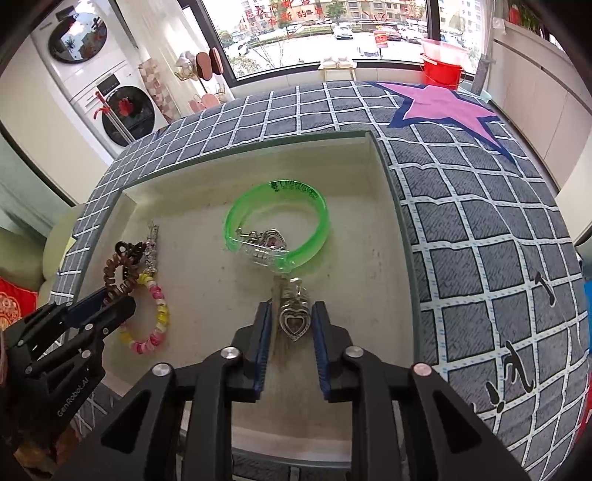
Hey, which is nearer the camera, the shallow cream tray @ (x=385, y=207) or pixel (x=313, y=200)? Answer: The shallow cream tray @ (x=385, y=207).
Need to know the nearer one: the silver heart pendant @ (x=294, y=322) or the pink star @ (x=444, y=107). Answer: The silver heart pendant.
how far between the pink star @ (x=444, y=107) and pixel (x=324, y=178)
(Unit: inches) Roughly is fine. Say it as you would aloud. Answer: Nine inches.
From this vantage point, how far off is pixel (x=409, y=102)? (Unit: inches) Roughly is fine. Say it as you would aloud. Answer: Nine inches.
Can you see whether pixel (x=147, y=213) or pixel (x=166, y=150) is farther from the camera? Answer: Pixel (x=166, y=150).
